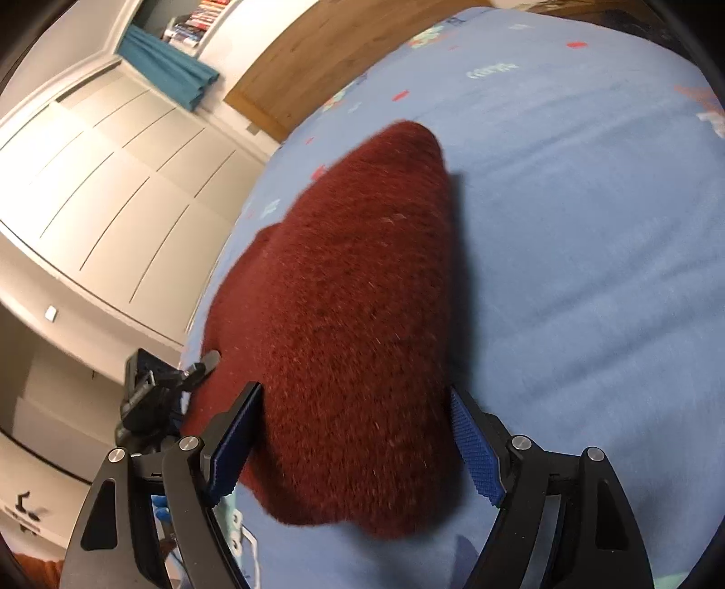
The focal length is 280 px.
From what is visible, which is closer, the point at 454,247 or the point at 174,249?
the point at 454,247

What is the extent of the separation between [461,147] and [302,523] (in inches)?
12.93

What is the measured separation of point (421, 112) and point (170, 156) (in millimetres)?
1619

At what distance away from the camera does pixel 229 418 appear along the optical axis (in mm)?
88

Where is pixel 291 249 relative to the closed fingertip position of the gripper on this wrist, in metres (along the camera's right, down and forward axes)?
(-0.036, -0.068, 0.011)

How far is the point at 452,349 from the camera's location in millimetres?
158

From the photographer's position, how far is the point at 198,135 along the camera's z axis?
139.2cm

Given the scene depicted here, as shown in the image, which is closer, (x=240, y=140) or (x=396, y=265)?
(x=396, y=265)

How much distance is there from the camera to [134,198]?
1.01 meters

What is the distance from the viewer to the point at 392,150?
0.17m

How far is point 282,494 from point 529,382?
0.13m

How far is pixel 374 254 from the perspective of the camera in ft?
0.42

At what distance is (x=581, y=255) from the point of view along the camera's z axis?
12.1 centimetres

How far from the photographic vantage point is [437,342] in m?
0.12

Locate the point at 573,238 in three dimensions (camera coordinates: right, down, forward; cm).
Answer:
(13.0, -4.3, 12.8)

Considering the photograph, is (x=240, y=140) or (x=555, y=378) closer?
(x=555, y=378)

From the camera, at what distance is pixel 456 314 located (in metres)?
0.17

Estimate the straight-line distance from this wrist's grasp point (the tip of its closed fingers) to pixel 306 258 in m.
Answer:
0.07

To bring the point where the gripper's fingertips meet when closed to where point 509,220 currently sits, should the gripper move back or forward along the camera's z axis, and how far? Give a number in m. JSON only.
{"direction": "forward", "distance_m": 0.038}

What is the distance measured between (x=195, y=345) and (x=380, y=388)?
594 mm

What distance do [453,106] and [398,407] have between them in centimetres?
39.7

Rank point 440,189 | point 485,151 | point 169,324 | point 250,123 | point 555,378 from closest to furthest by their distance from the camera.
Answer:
point 555,378 → point 440,189 → point 485,151 → point 169,324 → point 250,123

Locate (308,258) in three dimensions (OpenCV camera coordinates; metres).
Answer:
(-0.024, -0.025, 0.133)

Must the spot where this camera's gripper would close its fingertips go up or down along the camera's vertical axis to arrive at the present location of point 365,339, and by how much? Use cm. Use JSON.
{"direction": "up", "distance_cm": 2.5}

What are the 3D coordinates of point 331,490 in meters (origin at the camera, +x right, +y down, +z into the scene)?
(-0.010, 0.070, 0.092)

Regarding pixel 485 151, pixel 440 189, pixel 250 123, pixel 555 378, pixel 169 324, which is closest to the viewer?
pixel 555 378

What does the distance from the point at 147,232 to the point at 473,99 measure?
1.43 metres
